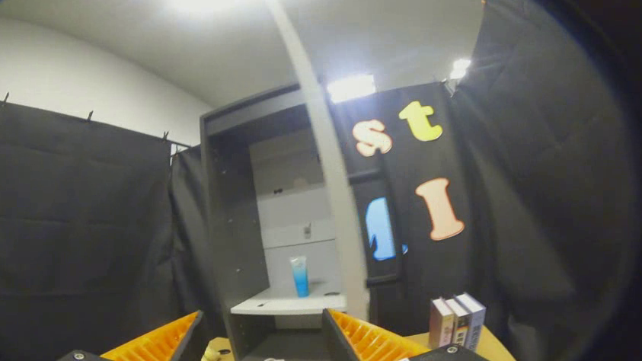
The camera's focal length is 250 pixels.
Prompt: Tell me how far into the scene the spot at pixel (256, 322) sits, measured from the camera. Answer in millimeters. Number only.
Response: 610

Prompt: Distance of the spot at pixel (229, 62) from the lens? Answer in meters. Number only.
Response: 2.353

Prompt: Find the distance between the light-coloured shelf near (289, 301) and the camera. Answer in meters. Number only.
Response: 0.580

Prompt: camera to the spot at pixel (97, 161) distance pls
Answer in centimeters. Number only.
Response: 92.9

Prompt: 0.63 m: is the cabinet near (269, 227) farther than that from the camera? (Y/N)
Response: Y

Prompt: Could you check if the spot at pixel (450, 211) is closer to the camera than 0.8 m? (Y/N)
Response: N

